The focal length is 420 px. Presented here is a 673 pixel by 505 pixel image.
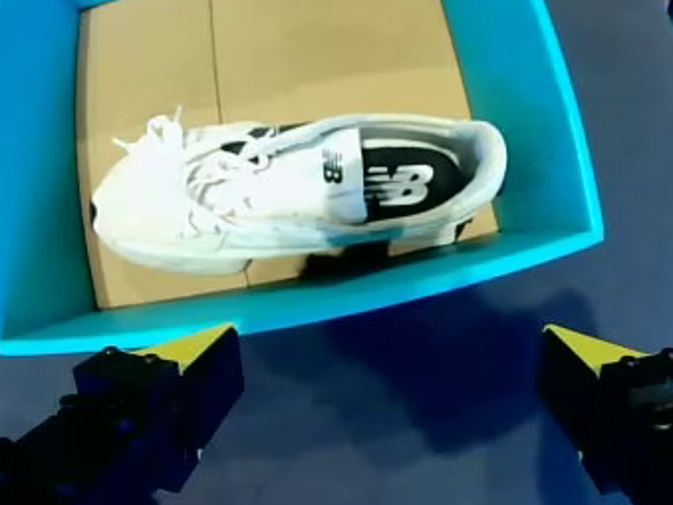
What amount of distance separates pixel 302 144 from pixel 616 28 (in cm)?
38.4

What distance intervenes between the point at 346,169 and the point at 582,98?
0.921 feet

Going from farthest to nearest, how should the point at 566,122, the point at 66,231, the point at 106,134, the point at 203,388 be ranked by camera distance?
1. the point at 106,134
2. the point at 66,231
3. the point at 566,122
4. the point at 203,388

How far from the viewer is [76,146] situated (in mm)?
319

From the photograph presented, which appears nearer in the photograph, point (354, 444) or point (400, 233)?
point (400, 233)

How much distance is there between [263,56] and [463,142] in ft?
0.631

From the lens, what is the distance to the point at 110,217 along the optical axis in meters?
0.263

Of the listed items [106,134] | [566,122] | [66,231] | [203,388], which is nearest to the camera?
[203,388]

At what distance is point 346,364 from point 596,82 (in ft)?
1.190

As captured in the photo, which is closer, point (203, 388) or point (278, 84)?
point (203, 388)

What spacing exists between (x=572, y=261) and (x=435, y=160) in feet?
0.591

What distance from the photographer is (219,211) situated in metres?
0.246

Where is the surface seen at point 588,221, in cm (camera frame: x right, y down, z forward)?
(13.9, -1.3, 20.2)

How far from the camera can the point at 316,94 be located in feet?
1.068

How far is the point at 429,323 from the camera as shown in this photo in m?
0.340

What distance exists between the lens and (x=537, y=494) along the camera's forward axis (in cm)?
35.3

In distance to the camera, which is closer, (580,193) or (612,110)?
(580,193)

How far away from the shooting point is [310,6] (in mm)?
319

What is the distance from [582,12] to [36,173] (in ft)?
1.760

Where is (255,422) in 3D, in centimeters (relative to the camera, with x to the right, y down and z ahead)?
(-7.3, 15.0, 34.1)

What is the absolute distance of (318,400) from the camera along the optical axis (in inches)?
13.43

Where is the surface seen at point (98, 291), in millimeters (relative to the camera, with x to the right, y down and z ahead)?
(-211, 42, 327)

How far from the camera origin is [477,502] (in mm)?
351
